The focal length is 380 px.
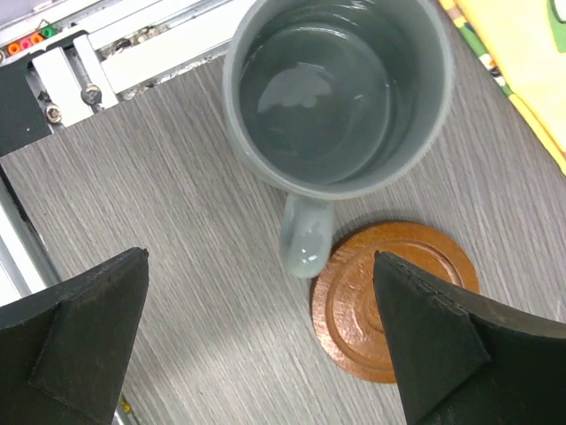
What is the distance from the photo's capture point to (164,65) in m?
0.243

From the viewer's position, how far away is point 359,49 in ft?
0.745

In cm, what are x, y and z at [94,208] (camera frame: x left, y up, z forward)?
(12.0, 0.3, 23.7)

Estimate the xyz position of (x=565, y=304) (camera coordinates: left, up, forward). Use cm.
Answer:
(-19.2, -6.2, 26.5)

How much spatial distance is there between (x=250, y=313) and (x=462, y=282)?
0.453 ft

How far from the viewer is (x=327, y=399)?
26.6 cm

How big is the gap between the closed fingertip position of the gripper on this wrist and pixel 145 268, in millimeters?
45

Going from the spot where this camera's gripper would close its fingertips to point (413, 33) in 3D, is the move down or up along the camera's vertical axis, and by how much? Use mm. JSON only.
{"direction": "up", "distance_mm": 96}

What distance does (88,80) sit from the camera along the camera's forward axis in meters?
0.245

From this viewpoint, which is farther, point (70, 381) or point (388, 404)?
point (388, 404)

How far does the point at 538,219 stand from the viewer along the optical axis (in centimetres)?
25.5

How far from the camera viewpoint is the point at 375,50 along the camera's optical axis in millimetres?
220

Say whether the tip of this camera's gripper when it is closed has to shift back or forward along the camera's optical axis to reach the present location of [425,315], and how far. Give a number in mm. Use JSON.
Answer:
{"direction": "back", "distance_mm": 46}

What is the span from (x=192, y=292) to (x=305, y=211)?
12.1 centimetres

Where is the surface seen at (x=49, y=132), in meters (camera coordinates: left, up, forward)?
(0.155, 0.053, 0.245)

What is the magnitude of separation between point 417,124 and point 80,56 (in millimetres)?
211

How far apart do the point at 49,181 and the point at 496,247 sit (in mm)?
292

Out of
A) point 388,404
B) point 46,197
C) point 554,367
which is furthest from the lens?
point 388,404

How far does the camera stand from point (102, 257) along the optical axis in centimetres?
24.1

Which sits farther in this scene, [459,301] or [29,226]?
[29,226]

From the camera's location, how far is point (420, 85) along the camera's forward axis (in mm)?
177

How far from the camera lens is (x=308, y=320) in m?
0.256

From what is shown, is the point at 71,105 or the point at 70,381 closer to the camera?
the point at 70,381

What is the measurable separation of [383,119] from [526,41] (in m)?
0.094

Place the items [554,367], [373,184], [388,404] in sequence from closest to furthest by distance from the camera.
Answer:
1. [554,367]
2. [373,184]
3. [388,404]

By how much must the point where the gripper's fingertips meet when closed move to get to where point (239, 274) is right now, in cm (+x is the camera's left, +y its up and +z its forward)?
(2.0, -2.1, 10.0)

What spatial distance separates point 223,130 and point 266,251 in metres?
0.081
